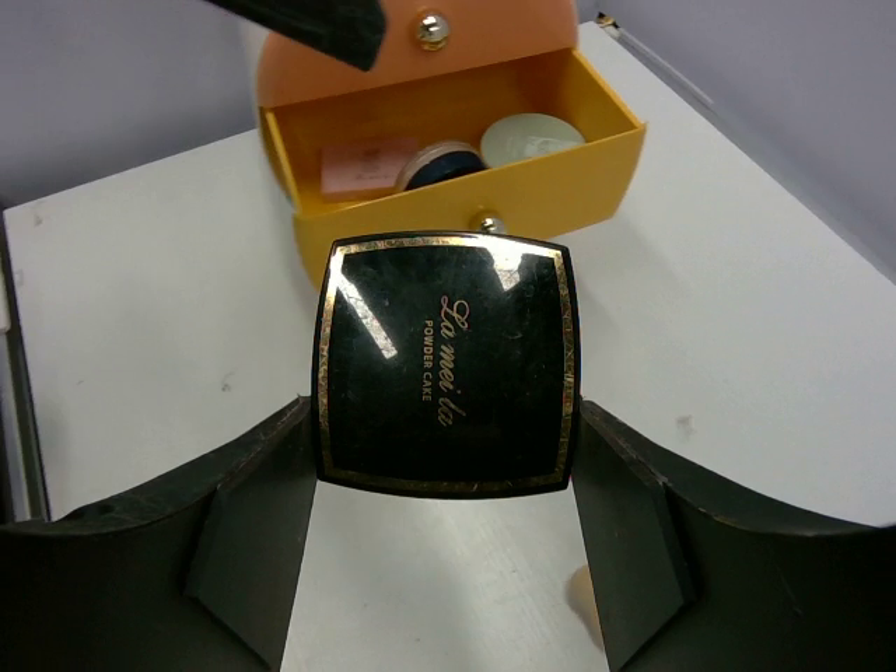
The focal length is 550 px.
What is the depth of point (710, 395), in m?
0.431
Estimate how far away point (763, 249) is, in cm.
50.8
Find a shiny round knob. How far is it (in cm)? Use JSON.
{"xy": [434, 28], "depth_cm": 31.9}
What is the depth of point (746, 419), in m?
0.421
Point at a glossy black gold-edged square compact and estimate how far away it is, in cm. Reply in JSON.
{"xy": [445, 381], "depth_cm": 13.2}
